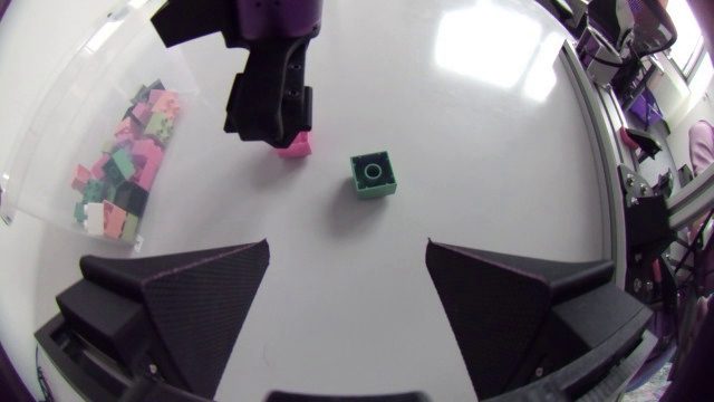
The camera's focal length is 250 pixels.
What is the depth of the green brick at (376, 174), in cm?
20.6
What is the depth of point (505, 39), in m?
0.310
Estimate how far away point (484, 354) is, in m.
0.058
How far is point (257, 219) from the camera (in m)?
0.211
